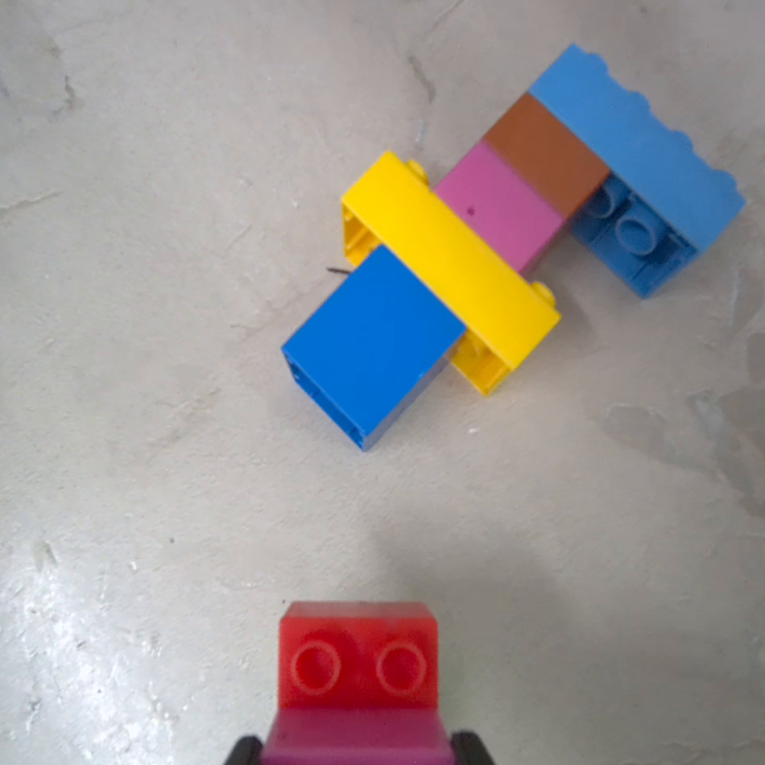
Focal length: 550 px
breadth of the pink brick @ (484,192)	19 mm
